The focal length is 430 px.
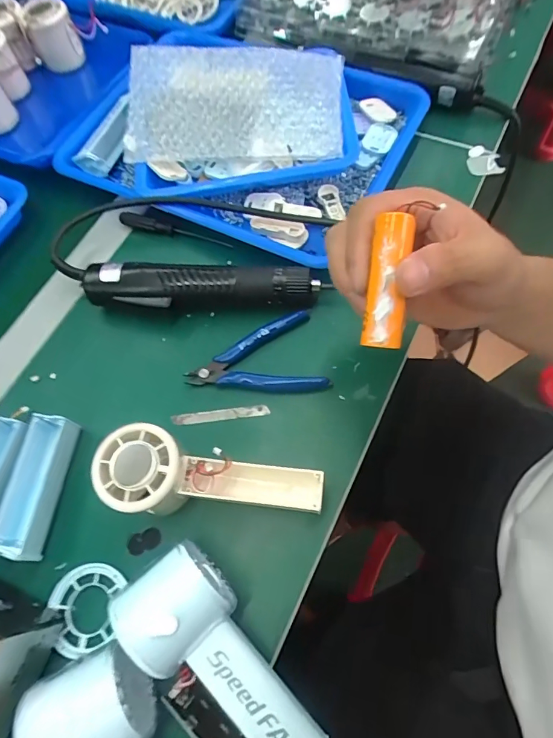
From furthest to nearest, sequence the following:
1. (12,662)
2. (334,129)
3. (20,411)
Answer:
(334,129)
(20,411)
(12,662)

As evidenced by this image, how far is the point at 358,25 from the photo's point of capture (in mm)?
490

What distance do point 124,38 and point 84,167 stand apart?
0.835 feet

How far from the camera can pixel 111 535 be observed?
1.071 ft

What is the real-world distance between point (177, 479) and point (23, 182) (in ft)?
1.26

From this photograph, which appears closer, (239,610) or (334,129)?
(239,610)

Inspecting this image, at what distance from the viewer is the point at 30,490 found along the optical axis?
32.3 centimetres

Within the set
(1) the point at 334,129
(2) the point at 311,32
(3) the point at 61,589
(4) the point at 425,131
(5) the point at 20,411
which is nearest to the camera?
(3) the point at 61,589

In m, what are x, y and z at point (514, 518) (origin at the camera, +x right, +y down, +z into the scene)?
(0.204, 0.128, 0.367)

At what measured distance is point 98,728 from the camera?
0.770 feet

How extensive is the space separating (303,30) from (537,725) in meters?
0.70

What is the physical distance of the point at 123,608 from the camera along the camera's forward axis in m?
0.25

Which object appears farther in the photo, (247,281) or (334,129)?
(334,129)

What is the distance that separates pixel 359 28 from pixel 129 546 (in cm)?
58.6

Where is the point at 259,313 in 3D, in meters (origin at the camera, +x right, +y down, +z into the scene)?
(-0.015, -0.049, 0.374)

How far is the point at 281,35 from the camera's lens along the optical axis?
1.754ft

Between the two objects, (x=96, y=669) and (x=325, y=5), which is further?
(x=325, y=5)

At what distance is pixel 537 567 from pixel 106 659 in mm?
305

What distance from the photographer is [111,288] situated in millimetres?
371

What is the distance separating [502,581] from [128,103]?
57.9 cm

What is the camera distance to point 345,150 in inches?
15.99

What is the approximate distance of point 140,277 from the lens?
369 mm

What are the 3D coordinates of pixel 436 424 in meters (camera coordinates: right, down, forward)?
(0.218, 0.076, 0.584)
